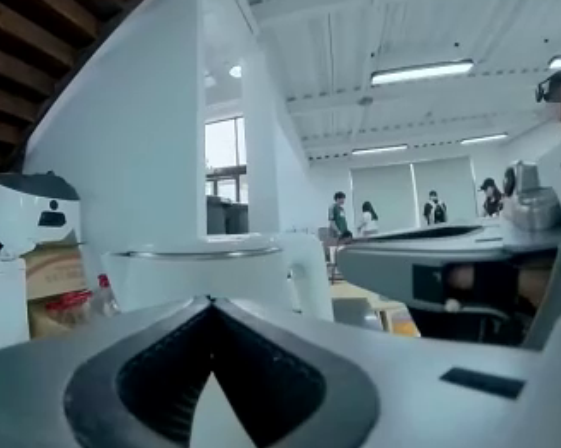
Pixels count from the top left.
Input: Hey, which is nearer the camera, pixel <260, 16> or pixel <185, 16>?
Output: Should be pixel <185, 16>.
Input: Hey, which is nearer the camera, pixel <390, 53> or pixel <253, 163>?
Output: Should be pixel <253, 163>.
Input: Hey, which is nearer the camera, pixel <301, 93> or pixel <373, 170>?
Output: Should be pixel <301, 93>.
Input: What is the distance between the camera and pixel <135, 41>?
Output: Roughly 1.29 meters from the viewpoint.
